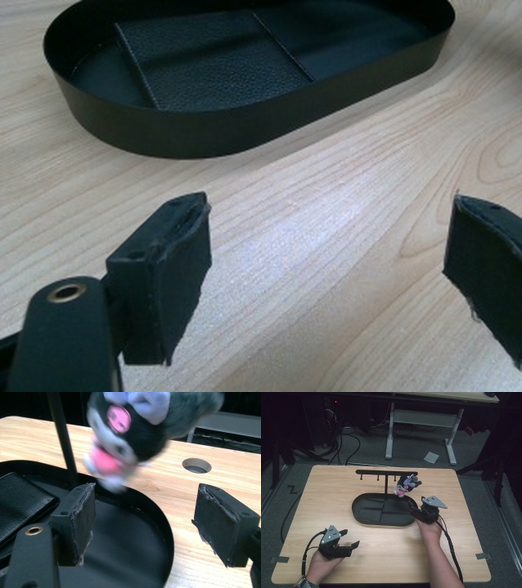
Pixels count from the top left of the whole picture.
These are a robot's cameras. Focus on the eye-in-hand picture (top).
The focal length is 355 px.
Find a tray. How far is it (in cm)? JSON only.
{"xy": [217, 129], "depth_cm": 17.4}
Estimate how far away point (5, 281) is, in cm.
13.3
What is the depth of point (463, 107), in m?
0.243
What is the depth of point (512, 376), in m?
0.128
